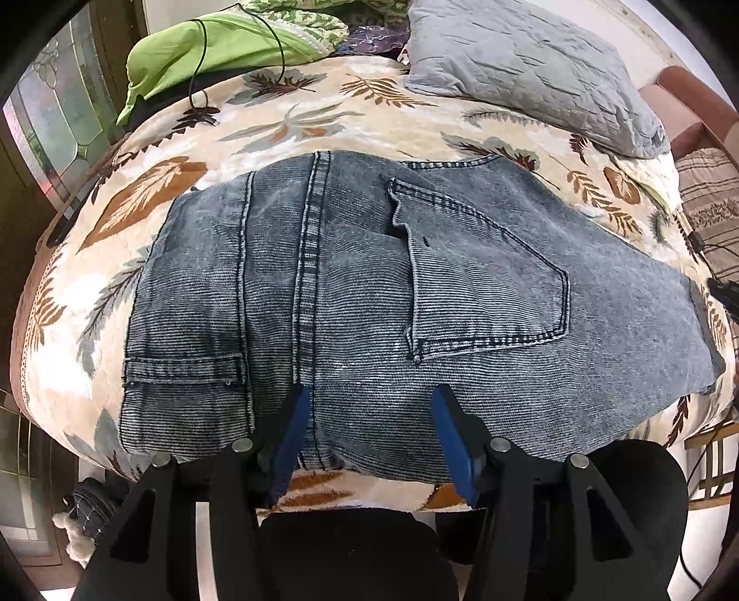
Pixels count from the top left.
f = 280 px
Operator: For the spot at [170, 309] and the spot at [390, 482], whose distance to the camera is larger?
Robot: spot at [390, 482]
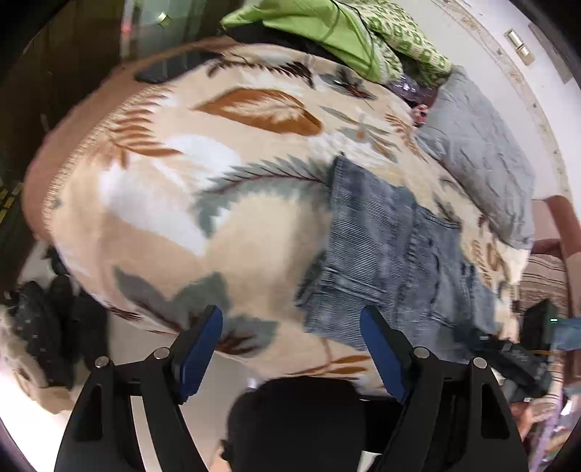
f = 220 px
Operator: For the spot at [425, 202] and the spot at [329, 249], whose distance to the camera is larger?
Robot: spot at [425, 202]
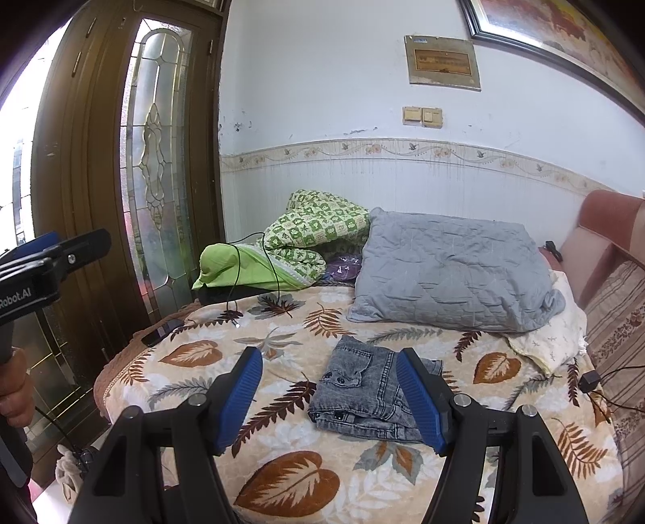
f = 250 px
Operator: For the spot at [442, 244] and the spot at [433, 458], whose distance to the camera is larger?
Robot: spot at [442, 244]
